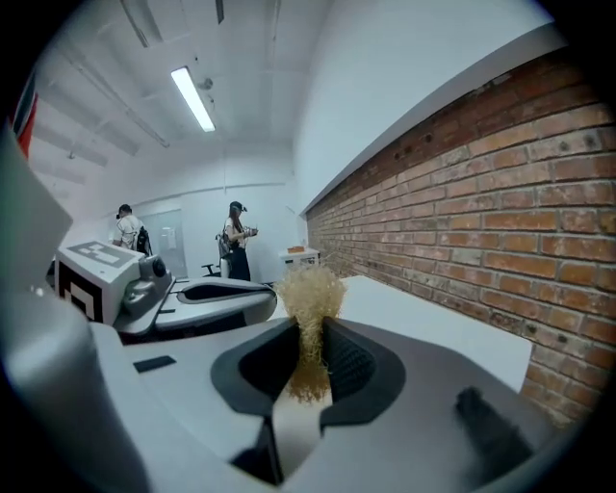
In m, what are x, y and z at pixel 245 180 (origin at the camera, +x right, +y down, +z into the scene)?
(-1.288, -1.306, 2.594)

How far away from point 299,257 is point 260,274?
1159 millimetres

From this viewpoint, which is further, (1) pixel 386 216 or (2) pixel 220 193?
(2) pixel 220 193

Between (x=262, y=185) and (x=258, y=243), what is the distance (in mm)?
1153

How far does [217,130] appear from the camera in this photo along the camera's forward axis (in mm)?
2052

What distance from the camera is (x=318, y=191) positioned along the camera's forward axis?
56.53 inches

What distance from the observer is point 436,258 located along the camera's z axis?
470 millimetres

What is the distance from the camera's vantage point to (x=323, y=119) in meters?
1.022

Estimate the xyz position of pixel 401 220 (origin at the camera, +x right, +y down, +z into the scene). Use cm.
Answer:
(44.3, -12.9, 63.7)

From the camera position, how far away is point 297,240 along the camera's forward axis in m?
2.920

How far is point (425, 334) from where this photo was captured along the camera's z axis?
281 mm

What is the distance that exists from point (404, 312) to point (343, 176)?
95.0cm

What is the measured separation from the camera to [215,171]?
7.961 feet

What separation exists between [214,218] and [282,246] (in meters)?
1.486

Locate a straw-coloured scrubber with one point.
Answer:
(311, 288)

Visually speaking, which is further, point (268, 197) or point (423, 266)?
point (268, 197)

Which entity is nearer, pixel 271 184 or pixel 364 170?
pixel 364 170

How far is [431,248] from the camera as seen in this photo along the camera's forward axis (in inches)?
19.29
